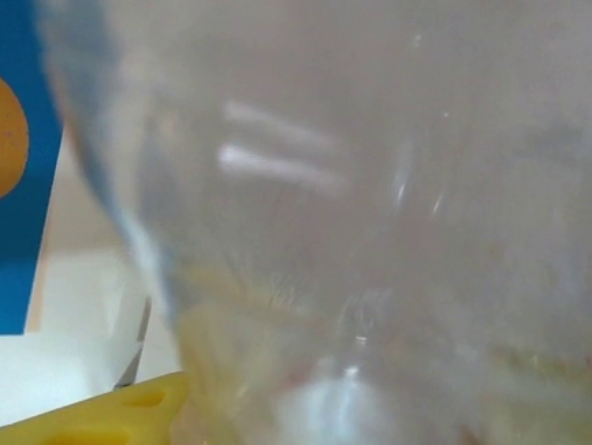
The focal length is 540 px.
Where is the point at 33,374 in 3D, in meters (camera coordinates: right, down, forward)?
(-0.322, 0.187, 0.690)

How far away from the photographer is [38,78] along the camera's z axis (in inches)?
23.65

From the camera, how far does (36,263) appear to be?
25.75 inches

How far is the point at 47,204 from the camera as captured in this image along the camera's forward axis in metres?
0.642

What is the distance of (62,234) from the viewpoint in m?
0.661

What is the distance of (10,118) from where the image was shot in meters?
0.597

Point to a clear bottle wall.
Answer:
[423,178]

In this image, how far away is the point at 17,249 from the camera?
63.9cm

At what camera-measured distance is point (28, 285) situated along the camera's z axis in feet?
2.154

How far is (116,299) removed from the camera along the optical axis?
72.0 cm
